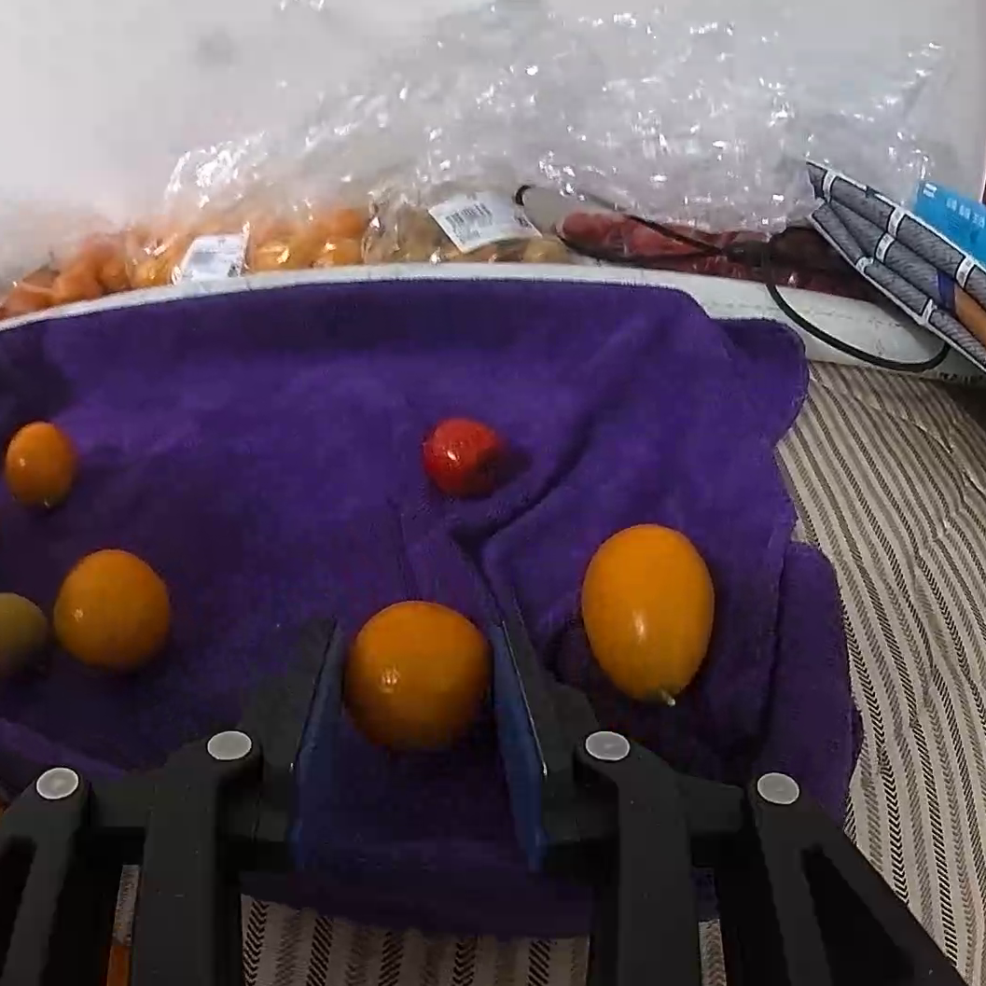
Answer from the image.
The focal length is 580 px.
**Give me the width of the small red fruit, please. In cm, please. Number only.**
2.4

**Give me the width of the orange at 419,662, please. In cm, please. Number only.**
2.8

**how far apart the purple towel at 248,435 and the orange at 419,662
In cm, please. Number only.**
13.6

